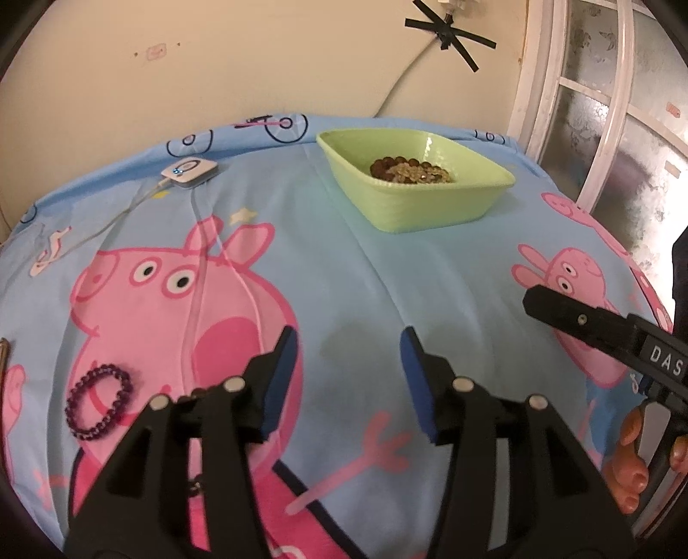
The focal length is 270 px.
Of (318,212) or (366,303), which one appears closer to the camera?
(366,303)

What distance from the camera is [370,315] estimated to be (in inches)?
6.29

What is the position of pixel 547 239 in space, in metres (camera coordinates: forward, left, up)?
(0.240, -0.229, 0.039)

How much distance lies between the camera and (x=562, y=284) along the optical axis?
0.188 meters

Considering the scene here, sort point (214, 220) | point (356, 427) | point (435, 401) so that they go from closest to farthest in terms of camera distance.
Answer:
point (435, 401)
point (356, 427)
point (214, 220)

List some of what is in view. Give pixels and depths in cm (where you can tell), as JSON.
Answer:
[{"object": "bracelet", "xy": [98, 406]}, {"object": "pale green tray", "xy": [434, 206], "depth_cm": 19.9}, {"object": "bedsheet", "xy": [353, 266], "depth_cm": 19.0}]

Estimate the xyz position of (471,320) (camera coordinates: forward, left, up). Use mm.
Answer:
(159, -81, -31)

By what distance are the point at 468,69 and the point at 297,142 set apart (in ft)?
1.293

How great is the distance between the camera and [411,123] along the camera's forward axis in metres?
0.422

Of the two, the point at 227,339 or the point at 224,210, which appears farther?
the point at 224,210

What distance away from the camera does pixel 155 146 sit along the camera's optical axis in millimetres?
306

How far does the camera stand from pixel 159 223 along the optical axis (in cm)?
22.2

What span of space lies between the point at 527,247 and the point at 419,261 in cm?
13.1

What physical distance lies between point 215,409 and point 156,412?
21mm

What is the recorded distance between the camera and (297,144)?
375mm

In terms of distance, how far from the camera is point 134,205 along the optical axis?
25.1cm

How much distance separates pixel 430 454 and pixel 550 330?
0.431 ft

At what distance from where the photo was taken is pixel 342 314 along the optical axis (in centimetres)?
15.9
